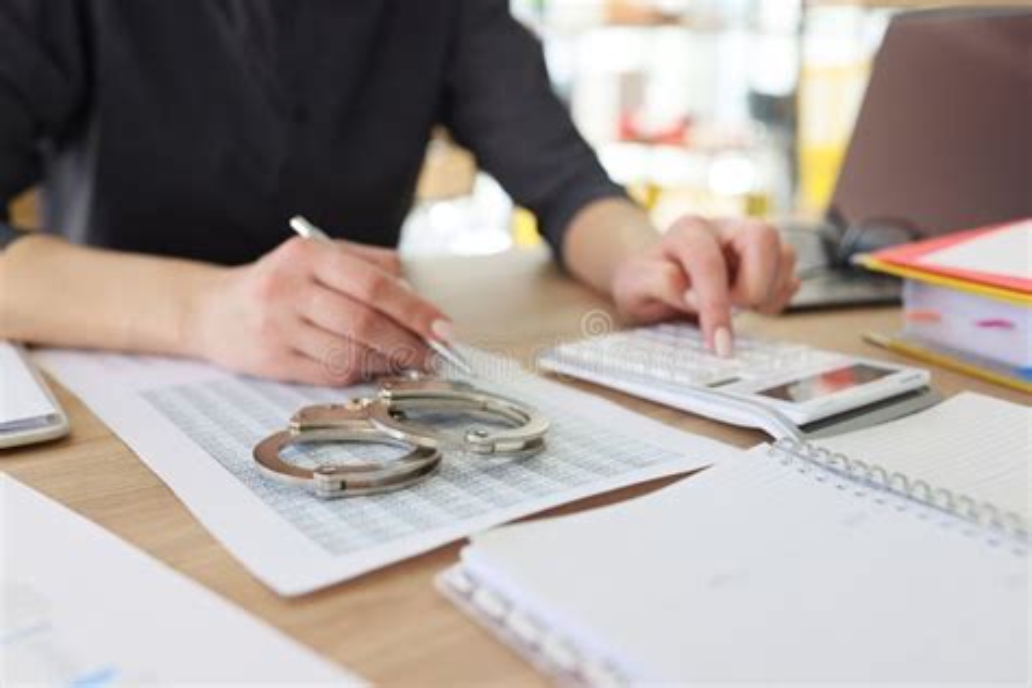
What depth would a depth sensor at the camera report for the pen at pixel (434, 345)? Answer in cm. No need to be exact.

~86 cm

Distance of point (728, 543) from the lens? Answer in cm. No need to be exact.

~62 cm

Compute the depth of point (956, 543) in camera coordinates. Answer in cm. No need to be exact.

~63 cm

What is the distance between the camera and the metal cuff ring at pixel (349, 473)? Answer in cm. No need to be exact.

~68 cm

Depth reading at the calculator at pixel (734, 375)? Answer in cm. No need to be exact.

~83 cm

